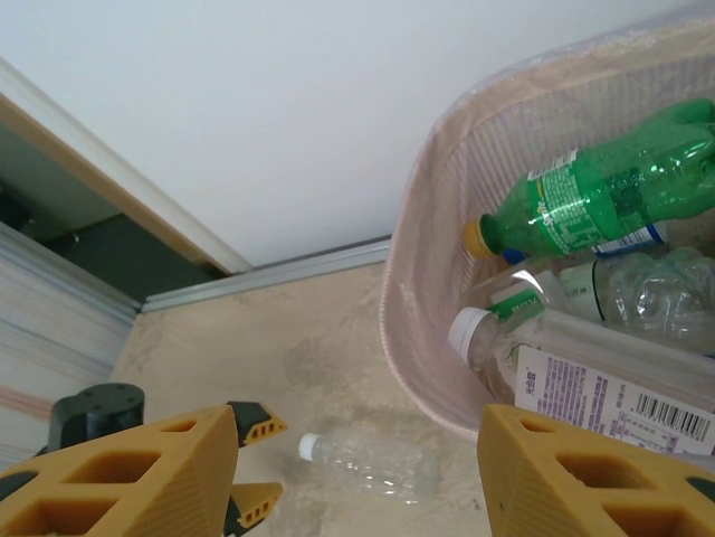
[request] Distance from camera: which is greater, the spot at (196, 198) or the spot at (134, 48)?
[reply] The spot at (196, 198)
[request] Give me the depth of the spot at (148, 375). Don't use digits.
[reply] Thirty-three inches
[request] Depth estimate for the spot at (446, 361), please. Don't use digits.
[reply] Ten inches
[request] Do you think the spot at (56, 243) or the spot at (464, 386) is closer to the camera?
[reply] The spot at (464, 386)
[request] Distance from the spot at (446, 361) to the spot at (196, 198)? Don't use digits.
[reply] Twenty-six inches
